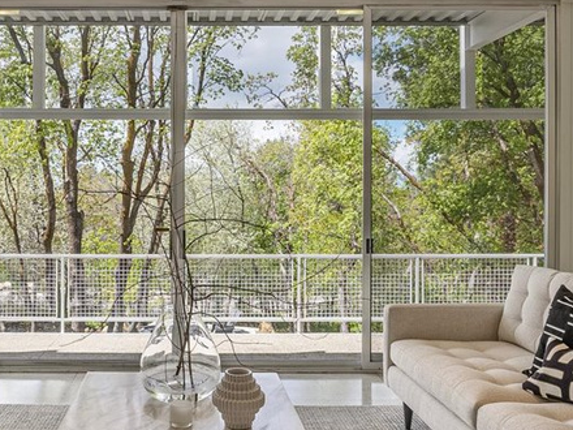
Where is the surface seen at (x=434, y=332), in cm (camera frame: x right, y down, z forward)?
(77, 63, 375)

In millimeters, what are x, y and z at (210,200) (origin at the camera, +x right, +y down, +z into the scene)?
(-555, -108, 4575)

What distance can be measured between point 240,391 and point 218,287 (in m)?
2.57

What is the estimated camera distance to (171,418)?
2249 millimetres

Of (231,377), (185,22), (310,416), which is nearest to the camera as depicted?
(231,377)

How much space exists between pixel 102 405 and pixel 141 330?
2317 mm

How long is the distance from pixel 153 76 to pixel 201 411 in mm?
2723

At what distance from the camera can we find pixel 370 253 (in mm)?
4764

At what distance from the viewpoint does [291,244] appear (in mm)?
4759

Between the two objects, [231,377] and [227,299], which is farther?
[227,299]

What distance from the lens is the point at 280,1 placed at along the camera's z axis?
14.8 ft

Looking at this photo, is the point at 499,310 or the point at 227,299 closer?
the point at 499,310

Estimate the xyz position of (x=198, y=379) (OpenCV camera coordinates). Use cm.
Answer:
(-34, 62, 245)

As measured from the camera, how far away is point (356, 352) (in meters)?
4.91

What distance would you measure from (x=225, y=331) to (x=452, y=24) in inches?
108

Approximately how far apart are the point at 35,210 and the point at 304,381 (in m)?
2.18

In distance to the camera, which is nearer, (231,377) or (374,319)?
(231,377)

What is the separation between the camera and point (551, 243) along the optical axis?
193 inches

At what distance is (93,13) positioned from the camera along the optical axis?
4348 millimetres

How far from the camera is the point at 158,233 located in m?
4.59

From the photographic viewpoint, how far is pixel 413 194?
4.83 m

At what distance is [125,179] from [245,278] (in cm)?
114

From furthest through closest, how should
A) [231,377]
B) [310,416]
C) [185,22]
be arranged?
[185,22] → [310,416] → [231,377]
